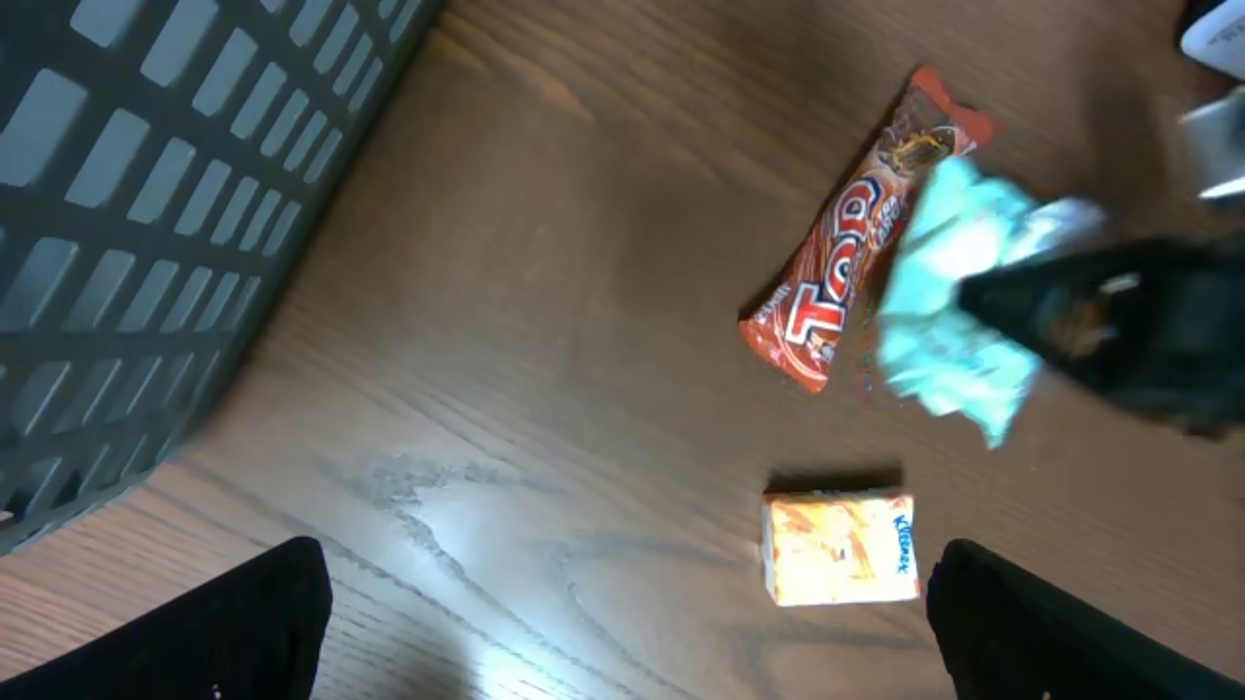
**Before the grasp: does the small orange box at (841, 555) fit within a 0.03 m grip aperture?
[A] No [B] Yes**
[A]

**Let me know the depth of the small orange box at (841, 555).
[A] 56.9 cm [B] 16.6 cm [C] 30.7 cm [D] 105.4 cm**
[C]

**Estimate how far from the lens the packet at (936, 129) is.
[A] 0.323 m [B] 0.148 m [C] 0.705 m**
[A]

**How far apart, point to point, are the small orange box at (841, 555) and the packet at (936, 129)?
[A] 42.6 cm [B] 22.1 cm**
[B]

